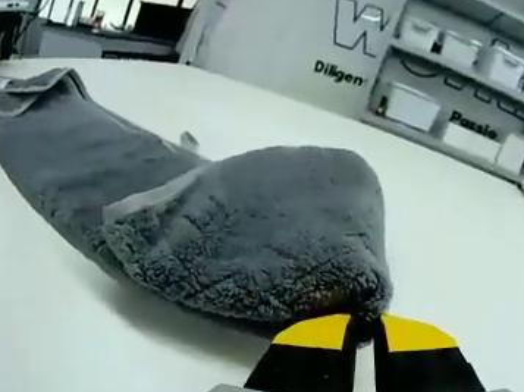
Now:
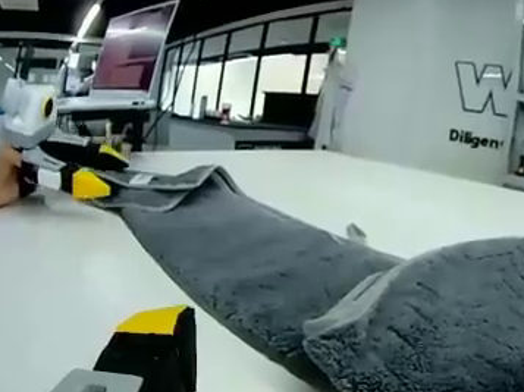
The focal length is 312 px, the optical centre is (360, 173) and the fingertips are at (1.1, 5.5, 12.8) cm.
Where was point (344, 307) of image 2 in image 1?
[144, 195]
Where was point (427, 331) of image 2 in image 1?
[218, 217]
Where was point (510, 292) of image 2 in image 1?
[315, 192]
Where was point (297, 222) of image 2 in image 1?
[135, 128]
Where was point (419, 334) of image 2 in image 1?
[209, 218]
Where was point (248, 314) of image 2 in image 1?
[69, 210]
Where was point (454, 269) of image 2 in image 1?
[261, 165]
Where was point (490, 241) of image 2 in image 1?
[306, 147]
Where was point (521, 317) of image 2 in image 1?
[322, 214]
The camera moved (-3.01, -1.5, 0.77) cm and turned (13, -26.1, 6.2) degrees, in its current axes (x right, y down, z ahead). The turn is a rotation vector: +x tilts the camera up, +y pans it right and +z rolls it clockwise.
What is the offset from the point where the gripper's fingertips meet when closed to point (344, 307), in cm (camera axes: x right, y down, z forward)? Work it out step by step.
Same point in image 1: (144, 195)
Lens distortion: too large to triangulate
Depth ~ 15.8 cm
Right of the camera ~ -0.9 cm
Down from the camera ~ 7.2 cm
From the fingertips = (right, down, depth) - fingertips = (-0.9, 7.2, 15.8) - (1.1, 5.5, 12.8) = (-2.0, 1.7, 3.0) cm
Would closing now pinch that exact spot? no
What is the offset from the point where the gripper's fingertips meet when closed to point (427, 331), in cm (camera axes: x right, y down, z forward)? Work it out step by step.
Same point in image 1: (218, 217)
Lens distortion: too large to triangulate
Depth ~ 13.4 cm
Right of the camera ~ 3.3 cm
Down from the camera ~ 7.6 cm
From the fingertips = (right, down, depth) - fingertips = (3.3, 7.6, 13.4) - (1.1, 5.5, 12.8) = (2.2, 2.1, 0.6) cm
Would closing now pinch that exact spot? no
